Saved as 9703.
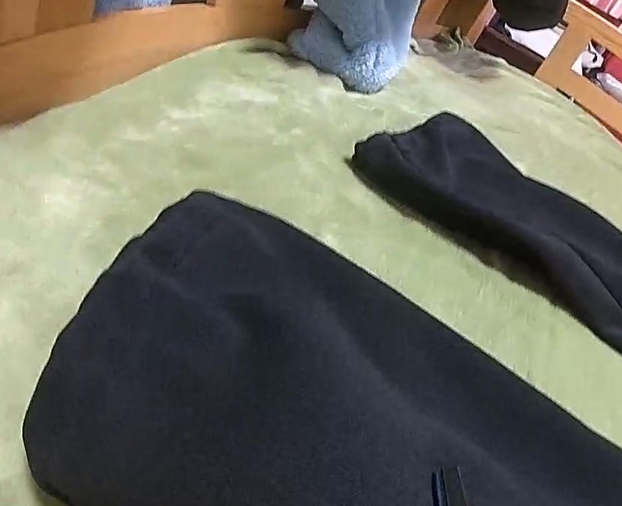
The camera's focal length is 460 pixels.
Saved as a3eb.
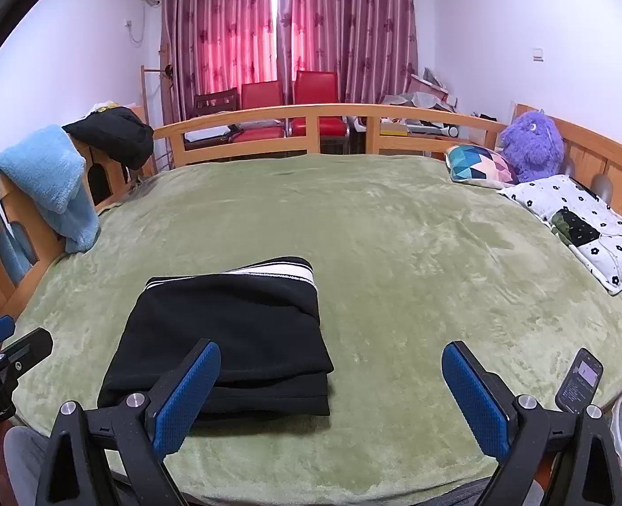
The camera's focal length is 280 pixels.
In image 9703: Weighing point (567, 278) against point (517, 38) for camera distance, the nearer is point (567, 278).
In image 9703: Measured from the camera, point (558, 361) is 233 mm away.
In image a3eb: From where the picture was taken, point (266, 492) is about 220 mm away.
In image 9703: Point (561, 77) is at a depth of 912 mm.
